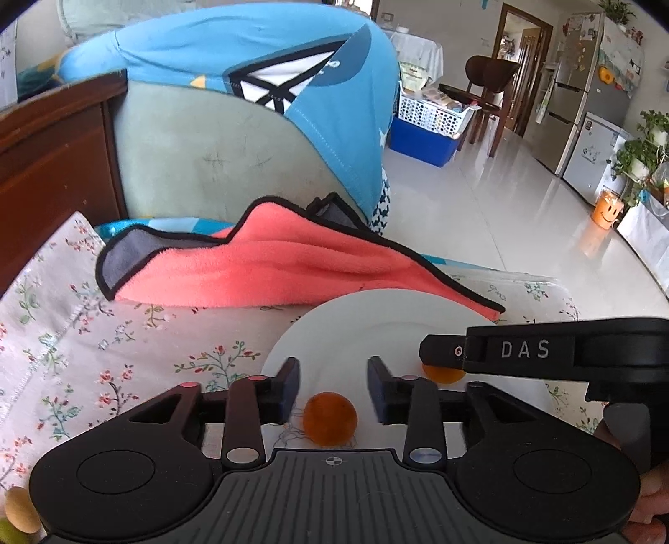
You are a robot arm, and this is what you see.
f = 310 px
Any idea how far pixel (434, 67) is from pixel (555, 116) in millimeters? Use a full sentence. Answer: The vector from pixel (434, 67) to pixel (555, 116) has a length of 1484 mm.
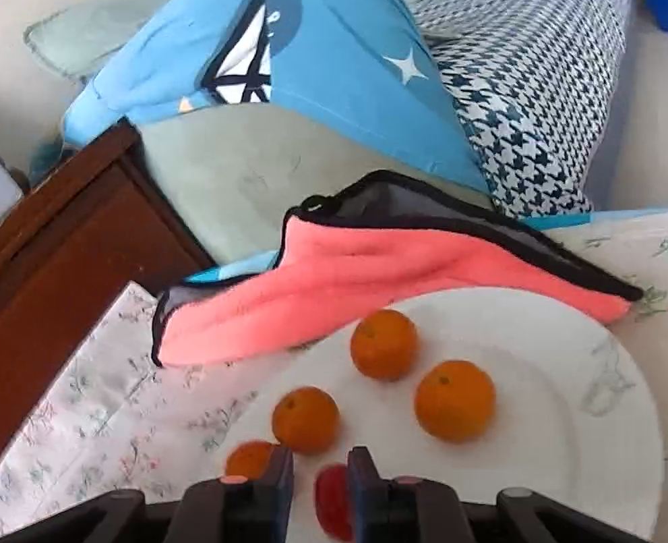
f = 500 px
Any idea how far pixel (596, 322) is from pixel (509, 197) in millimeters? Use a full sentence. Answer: The vector from pixel (596, 322) to pixel (509, 197) has a length of 220 mm.
